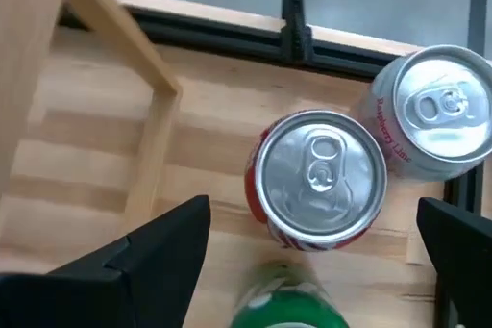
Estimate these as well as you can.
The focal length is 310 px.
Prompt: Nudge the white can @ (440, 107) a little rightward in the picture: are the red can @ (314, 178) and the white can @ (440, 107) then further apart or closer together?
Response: further apart

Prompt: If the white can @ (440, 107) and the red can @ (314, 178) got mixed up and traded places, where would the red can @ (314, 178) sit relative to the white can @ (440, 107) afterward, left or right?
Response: right

